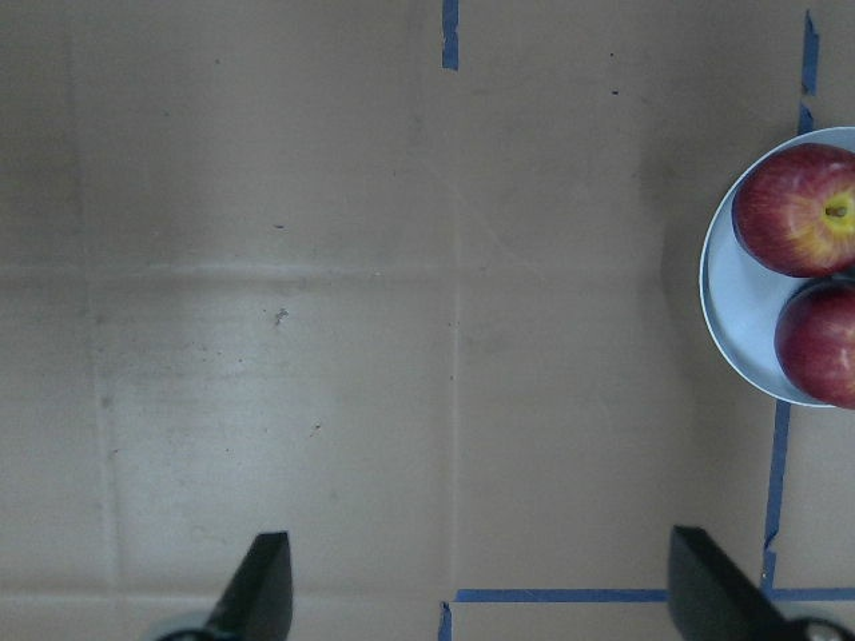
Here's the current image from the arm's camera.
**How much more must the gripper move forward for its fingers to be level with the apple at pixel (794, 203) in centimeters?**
about 19.8 cm

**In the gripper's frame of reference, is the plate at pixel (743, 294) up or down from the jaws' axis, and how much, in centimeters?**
up: 5.0 cm

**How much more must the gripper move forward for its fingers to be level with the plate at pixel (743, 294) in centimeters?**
about 26.2 cm

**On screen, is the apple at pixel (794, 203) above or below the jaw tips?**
above

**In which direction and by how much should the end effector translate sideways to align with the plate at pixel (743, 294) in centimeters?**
right: 19.5 cm

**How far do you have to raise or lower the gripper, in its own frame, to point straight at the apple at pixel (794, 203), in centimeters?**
up: 10.4 cm

